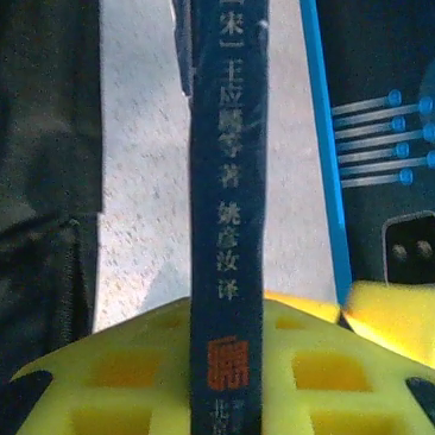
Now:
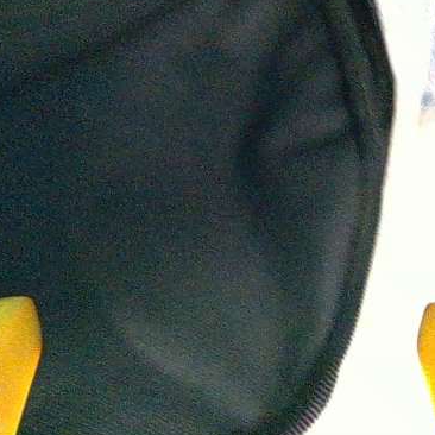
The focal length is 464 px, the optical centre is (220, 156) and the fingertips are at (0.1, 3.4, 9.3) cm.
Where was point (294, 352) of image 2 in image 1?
out of view
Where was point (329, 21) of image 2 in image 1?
[51, 315]
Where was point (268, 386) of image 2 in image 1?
out of view
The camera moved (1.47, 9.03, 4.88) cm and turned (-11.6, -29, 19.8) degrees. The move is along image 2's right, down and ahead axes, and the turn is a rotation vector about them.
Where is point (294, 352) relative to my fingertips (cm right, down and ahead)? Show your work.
Match in image 1: out of view, so can't triangulate
Estimated depth ≈ 15.9 cm
Right of the camera = (x - centre x) × depth / focal length = (294 - 220) × 15.9 / 464 = 2.5 cm
Down from the camera = (y - centre y) × depth / focal length = (352 - 156) × 15.9 / 464 = 6.7 cm
From the fingertips = (right, down, depth) - fingertips = (2.5, 6.7, 15.9) - (0.1, 3.4, 9.3) = (2.4, 3.3, 6.6) cm
Is that point where the fingertips would close? no
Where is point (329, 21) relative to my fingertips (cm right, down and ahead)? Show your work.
Match in image 1: (51, 315)
Lens distortion: small
Corrected for the turn = (51, 315) rotated by (11.6, 29, -19.8) degrees = (335, 217)
Shift in y = 217 - 21 = 196 px
Pixels from centre = 217 - 156 = 61 px
Depth = (focal length × move down - pixels from centre × move ahead) / shift = (464 × 9.03 - 61 × 4.88) / 196 = (4189.92 - 297.68) / 196 = 3892.24 / 196 = 19.9 cm
Right of the camera = (x - centre x) × depth / focal length = (329 - 220) × 19.9 / 464 = 4.7 cm
Down from the camera = (y - centre y) × depth / focal length = (21 - 156) × 19.9 / 464 = -5.8 cm
From the fingertips = (right, down, depth) - fingertips = (4.7, -5.8, 19.9) - (0.1, 3.4, 9.3) = (4.6, -9.2, 10.6) cm
Is that point where the fingertips would close? no
